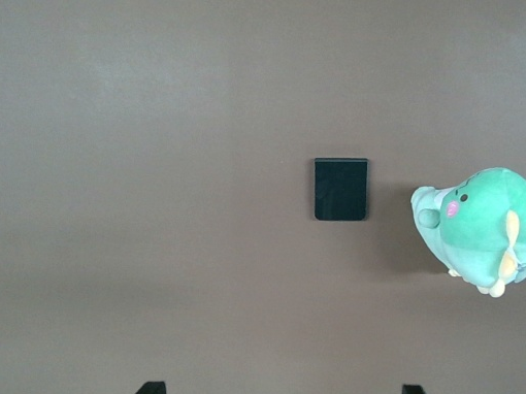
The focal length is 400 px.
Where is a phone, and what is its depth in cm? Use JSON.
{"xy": [340, 189], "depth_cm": 55.9}
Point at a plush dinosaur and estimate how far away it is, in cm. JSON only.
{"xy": [486, 228], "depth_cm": 38.9}
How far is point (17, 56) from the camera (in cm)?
52.7
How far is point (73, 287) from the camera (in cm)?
61.3
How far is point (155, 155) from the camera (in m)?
0.56
